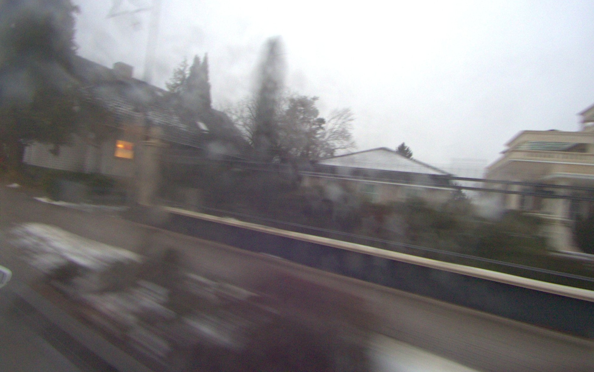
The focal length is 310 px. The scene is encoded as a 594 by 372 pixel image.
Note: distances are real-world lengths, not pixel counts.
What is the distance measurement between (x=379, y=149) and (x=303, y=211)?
14160mm

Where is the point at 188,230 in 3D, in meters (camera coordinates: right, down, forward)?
(-2.69, 0.86, 7.50)

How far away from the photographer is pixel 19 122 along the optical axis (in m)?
12.5

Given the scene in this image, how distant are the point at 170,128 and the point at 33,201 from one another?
448 inches

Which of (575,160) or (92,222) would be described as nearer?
(92,222)

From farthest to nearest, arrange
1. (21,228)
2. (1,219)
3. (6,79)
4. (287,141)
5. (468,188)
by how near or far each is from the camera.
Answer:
(287,141)
(6,79)
(1,219)
(21,228)
(468,188)

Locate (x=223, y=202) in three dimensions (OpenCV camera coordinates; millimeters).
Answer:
(-2937, 297, 12033)

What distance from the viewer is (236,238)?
6.76 meters

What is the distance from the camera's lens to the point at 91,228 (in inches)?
277

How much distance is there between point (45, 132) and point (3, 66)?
2689mm

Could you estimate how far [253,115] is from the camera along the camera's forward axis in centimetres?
810

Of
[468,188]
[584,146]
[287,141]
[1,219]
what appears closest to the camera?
[468,188]

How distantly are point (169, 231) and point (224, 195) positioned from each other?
4.38 metres

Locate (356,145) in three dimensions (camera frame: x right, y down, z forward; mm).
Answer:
(9076, -7256, 47711)

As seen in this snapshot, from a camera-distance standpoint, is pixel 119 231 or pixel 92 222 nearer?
pixel 119 231

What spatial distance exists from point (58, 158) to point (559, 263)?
23254 mm

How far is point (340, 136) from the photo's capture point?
45.3 m

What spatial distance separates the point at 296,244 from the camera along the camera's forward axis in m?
6.05

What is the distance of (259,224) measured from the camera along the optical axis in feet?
21.8

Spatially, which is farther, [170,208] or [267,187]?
[170,208]

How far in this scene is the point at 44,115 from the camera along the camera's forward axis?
12761 mm

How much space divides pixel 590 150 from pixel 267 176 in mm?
24666

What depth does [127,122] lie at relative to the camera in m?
17.8
